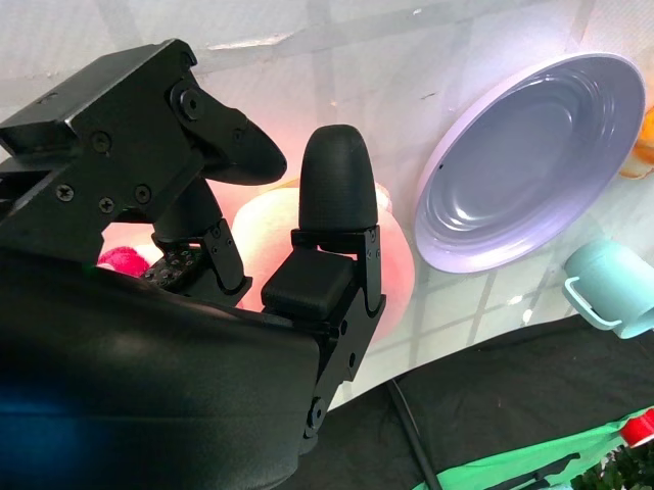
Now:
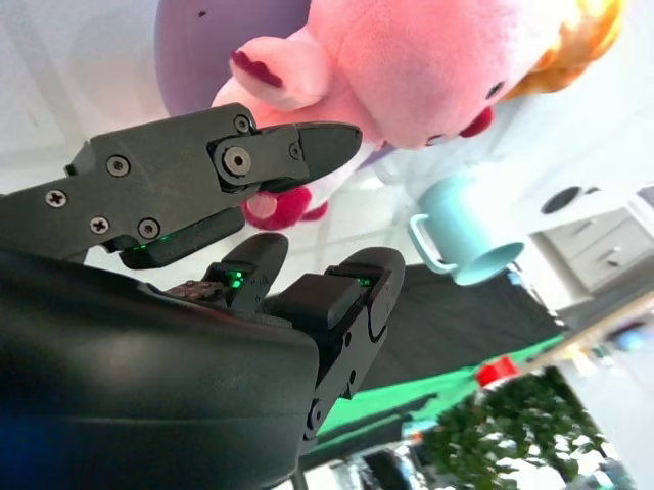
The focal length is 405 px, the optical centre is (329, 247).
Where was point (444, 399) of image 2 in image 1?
[583, 460]
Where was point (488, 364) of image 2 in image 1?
[635, 418]
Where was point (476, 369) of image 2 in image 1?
[622, 423]
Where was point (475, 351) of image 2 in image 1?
[619, 404]
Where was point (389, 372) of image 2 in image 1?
[529, 430]
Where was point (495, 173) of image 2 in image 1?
[631, 230]
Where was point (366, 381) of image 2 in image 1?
[507, 441]
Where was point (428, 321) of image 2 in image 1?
[558, 374]
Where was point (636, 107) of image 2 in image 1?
out of view
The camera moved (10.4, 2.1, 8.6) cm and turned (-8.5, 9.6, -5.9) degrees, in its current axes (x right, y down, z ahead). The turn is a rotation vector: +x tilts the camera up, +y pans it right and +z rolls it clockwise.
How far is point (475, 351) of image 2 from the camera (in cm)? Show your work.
In image 1: (619, 404)
Lens distortion: small
Corrected for the turn = (619, 404) rotated by (8.5, -9.6, 5.9) degrees = (505, 349)
Parallax in x = 505 - 475 = 30 px
Pixels from centre = 505 - 329 = 176 px
Depth = (focal length * move right - pixels from centre * move ahead) / parallax = (405 * 10.4 - 176 * 8.6) / 30 = (4212 - 1513.6) / 30 = 2698.4 / 30 = 89.9 cm
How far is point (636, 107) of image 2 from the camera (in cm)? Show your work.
In image 1: out of view, so can't triangulate
Depth ~ 45.9 cm
